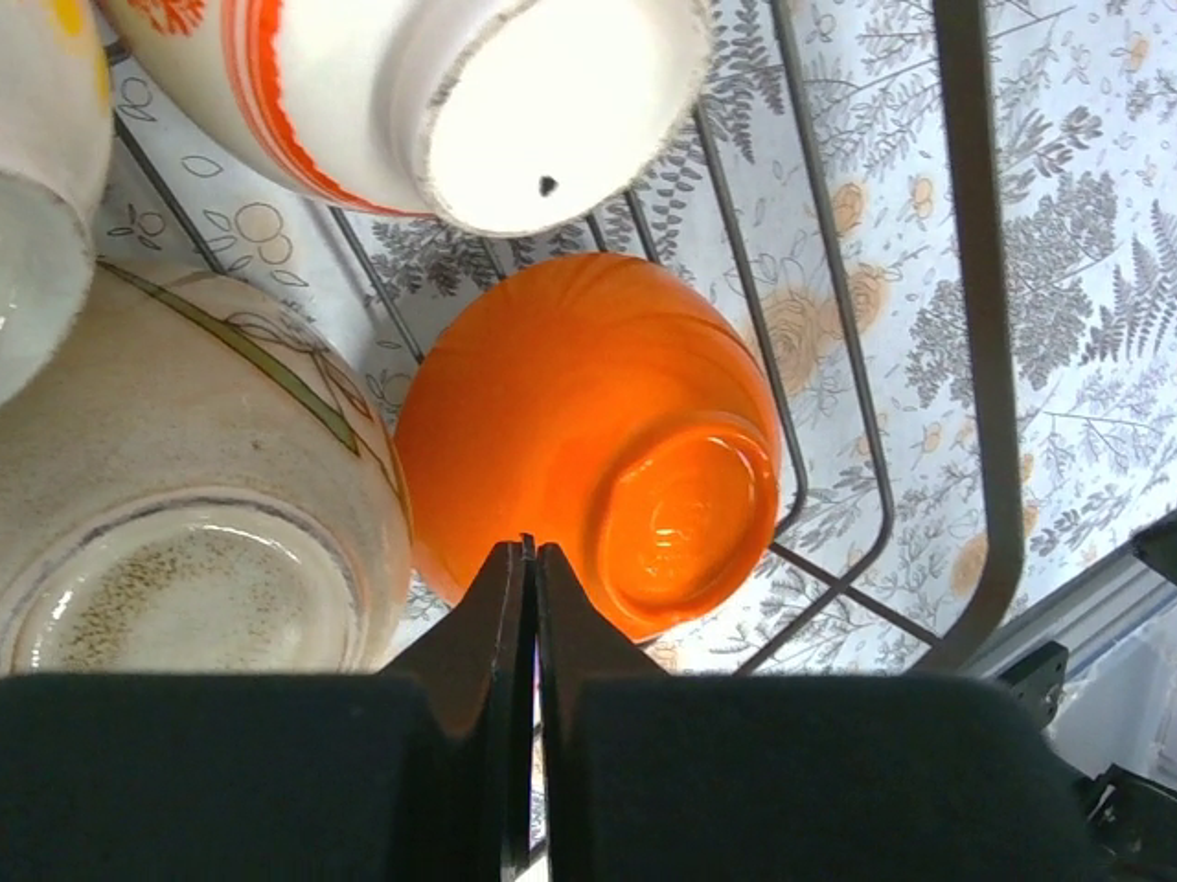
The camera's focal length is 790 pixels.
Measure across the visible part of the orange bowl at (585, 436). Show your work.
Physical size ≈ 9.6 cm
Opposite edges: (406, 401), (775, 476)
Size in pixels = sqrt((775 - 406)^2 + (476 - 401)^2) = 377 px
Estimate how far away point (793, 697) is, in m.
0.03
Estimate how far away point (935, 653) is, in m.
0.22
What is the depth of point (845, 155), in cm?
28.8
